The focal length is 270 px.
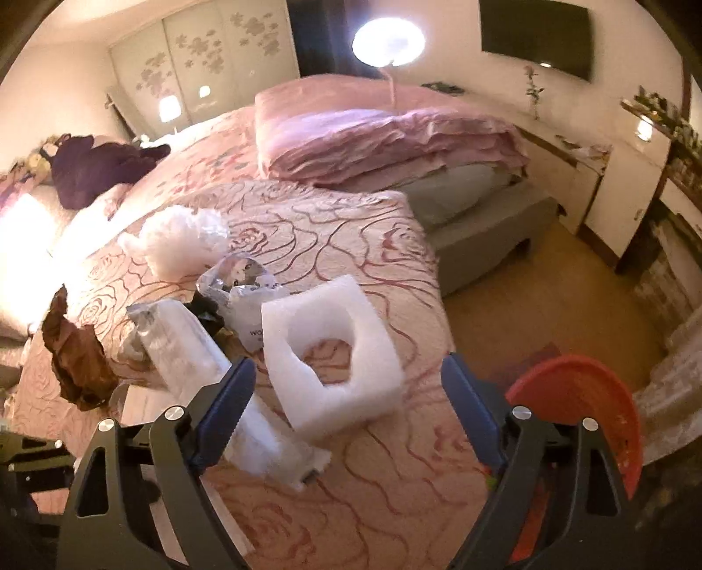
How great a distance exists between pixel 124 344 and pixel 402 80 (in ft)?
11.332

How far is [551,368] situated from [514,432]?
0.189 meters

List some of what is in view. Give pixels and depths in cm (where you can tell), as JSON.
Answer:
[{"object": "bed", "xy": [351, 246], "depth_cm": 24.5}, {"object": "foam block", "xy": [334, 355], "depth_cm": 17.7}, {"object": "basket", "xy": [584, 395]}]

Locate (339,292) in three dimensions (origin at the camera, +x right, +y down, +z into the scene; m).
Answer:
(-0.005, 0.002, 0.156)

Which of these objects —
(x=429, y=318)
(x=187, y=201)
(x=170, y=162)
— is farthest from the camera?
(x=170, y=162)

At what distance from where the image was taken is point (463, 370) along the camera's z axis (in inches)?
3.73

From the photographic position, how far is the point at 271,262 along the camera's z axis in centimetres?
24.1

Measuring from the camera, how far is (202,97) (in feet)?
7.615

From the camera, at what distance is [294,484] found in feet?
0.321

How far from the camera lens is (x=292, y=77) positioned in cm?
257.7

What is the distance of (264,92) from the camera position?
4.786 ft

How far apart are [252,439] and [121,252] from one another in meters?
0.375

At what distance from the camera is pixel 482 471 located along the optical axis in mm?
115

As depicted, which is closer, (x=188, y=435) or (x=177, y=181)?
(x=188, y=435)

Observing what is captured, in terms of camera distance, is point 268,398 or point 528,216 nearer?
point 268,398

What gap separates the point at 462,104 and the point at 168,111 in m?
2.135

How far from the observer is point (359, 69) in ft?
8.906

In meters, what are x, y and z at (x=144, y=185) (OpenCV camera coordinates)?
(-0.930, -0.470, 0.905)
